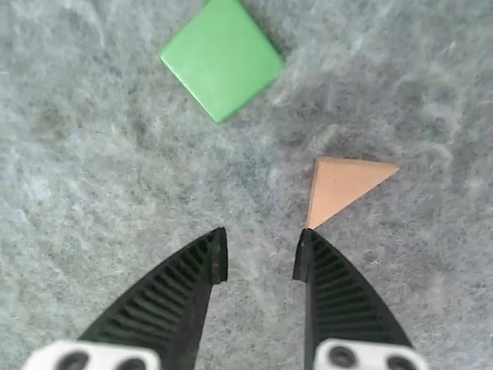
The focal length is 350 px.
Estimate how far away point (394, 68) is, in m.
0.14
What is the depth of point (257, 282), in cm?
17.8
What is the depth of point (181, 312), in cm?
8.9
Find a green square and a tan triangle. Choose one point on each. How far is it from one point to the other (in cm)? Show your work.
Green square: pixel (222, 57), depth ≈ 13.0 cm
Tan triangle: pixel (341, 186), depth ≈ 15.1 cm
Offset in the image plane ≈ 6.9 cm
Depth offset = 15.1 − 13.0 = 2.1 cm
Total distance = √(offset in the image plane² + depth offset²) = √(6.9² + 2.1²) = 7.2 cm
